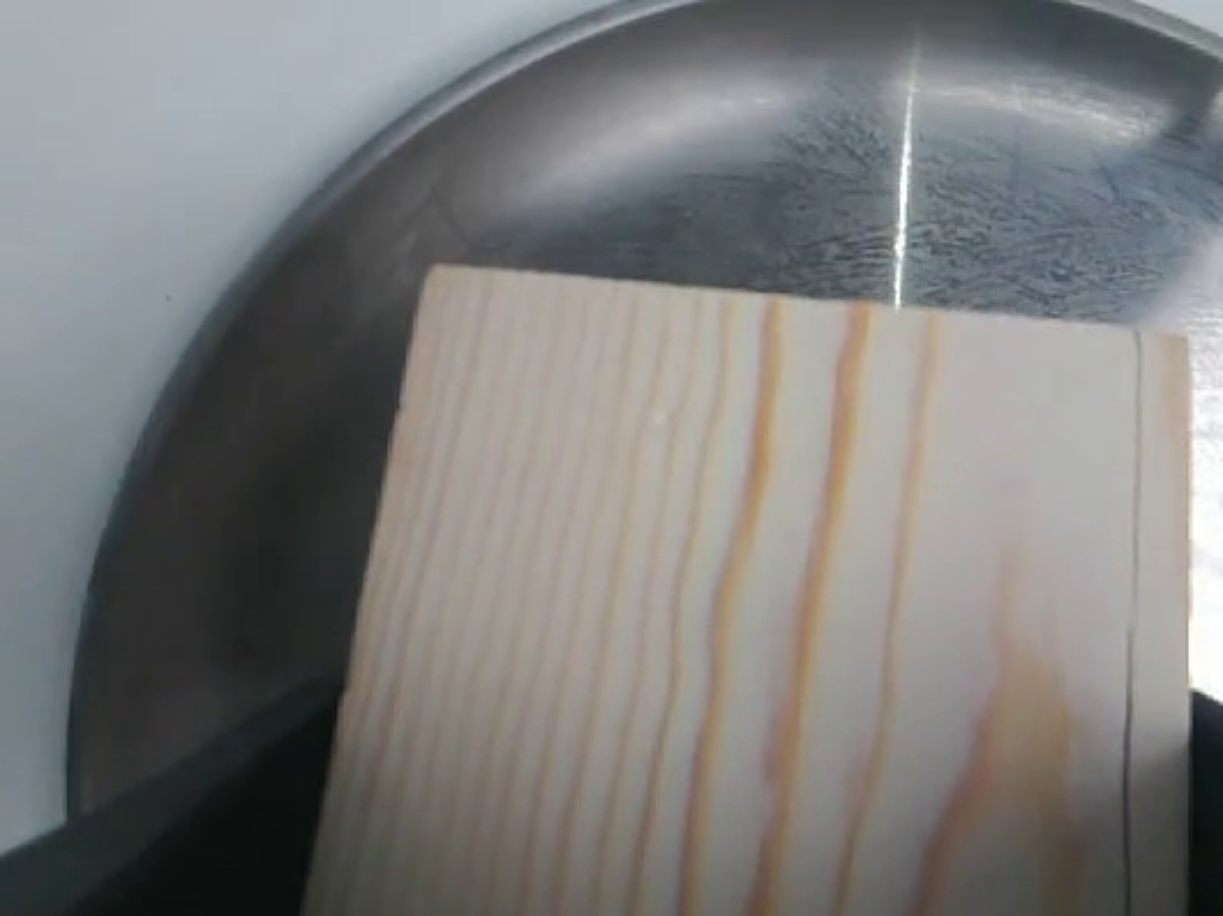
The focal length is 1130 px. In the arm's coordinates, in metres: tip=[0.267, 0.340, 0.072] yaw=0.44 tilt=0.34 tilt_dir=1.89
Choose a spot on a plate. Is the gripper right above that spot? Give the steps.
Plate: pixel (993, 155)
Where the gripper would land: (751, 827)
Gap right in the image ≈ 0.045 m
Gap up in the image ≈ 0.094 m
Image right, in the arm's axes = (cos(yaw), sin(yaw)) = (cos(0.44), sin(0.44)) = (0.905, 0.426)
Image up, in the arm's axes = (-sin(yaw), cos(yaw)) = (-0.426, 0.905)
Move = gap right * image right + gap up * image up = 0.045 * (0.905, 0.426) + 0.094 * (-0.426, 0.905) = (0.001, 0.104) m
New position = tip + move = (0.267, 0.340) + (0.001, 0.104) = (0.268, 0.444) m
Length of the move = sqrt(0.001^2 + 0.104^2) = 0.104 m
Lined up (within 0.02 m)? 0.104 >= 0.02, so no
